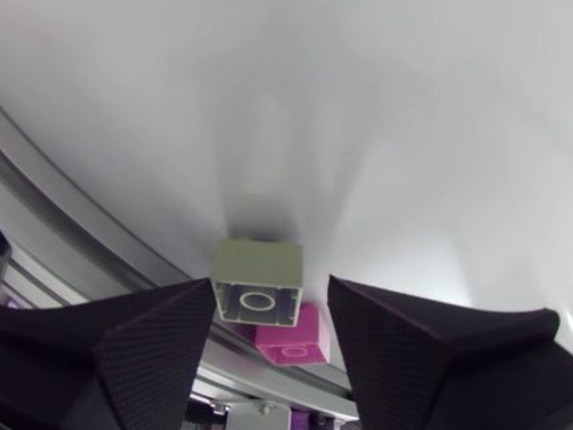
**Question:** How much more remote from the camera is the spot at (501, 251) than the spot at (172, 168)?
**Answer:** 21 mm

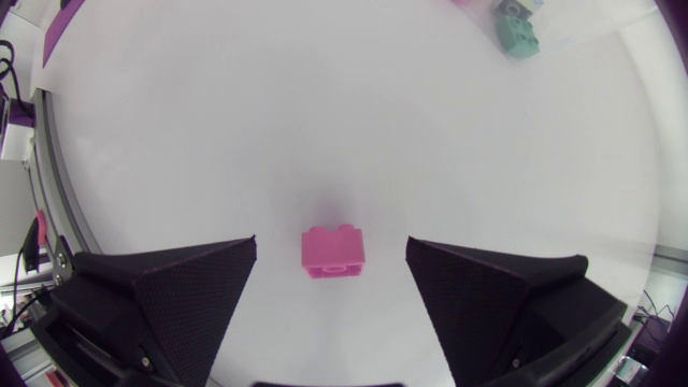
**Question:** How much more remote from the camera is the spot at (138, 182) than the spot at (453, 302)?
[A] 43 mm
[B] 21 mm
[C] 88 mm
[D] 178 mm
**Answer:** [C] 88 mm

